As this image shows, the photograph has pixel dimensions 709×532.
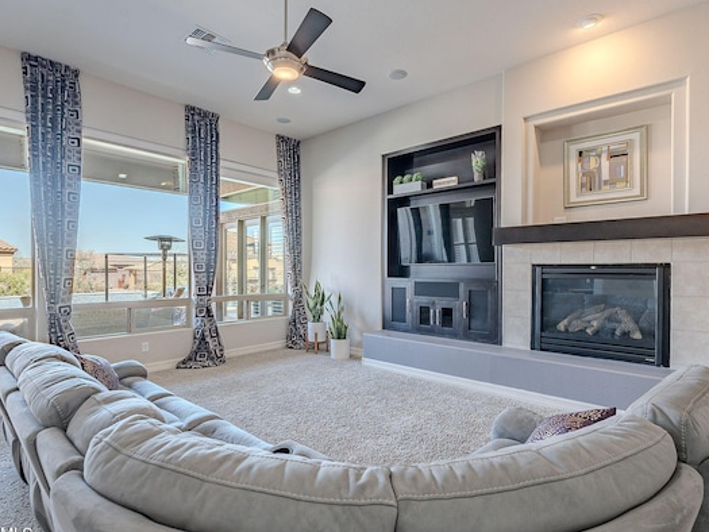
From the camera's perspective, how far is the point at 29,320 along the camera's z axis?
408 cm

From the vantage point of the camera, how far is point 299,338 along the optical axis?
20.0 feet

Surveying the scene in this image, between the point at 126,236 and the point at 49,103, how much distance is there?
1475 millimetres

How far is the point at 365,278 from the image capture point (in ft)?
18.4

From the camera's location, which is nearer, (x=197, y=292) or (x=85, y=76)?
(x=85, y=76)

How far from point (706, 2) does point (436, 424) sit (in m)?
3.82

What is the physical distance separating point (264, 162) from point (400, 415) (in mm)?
4186

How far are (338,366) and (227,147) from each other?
3.25 m

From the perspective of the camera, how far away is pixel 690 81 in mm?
3120

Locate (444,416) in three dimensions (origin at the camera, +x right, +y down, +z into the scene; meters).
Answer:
(0.74, 1.22, 3.27)

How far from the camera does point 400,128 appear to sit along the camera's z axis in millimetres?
5183

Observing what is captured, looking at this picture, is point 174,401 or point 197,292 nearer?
point 174,401

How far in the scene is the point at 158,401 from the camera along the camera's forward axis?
2358mm

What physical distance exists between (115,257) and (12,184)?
1.12m

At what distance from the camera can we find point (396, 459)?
8.28ft

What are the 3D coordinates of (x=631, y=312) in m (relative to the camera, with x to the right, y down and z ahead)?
(2.44, 0.41, 3.51)

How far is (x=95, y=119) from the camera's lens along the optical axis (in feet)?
14.4

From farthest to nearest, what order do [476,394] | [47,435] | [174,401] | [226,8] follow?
[476,394] > [226,8] > [174,401] > [47,435]

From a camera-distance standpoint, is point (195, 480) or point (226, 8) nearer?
point (195, 480)

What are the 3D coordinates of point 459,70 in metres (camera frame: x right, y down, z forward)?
(1.09, -2.01, 4.21)

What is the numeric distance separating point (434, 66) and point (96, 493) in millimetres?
4330

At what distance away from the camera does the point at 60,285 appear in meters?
4.11

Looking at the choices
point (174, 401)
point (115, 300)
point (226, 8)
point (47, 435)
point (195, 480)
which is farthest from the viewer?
point (115, 300)
